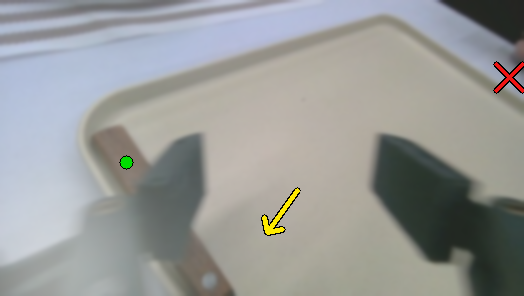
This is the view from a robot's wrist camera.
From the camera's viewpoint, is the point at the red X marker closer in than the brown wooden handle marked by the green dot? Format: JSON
{"answer": false}
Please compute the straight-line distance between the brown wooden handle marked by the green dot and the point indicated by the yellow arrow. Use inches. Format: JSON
{"answer_in": 3}
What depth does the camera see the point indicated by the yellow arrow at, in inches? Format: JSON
{"answer_in": 5}
